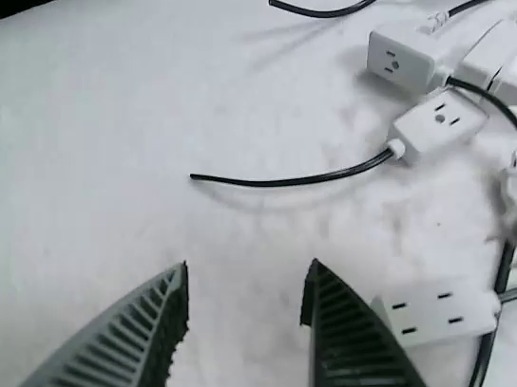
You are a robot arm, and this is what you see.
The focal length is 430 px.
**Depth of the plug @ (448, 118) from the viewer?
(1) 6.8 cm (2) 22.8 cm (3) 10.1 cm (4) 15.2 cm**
2

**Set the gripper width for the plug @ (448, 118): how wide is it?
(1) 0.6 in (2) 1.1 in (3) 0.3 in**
2

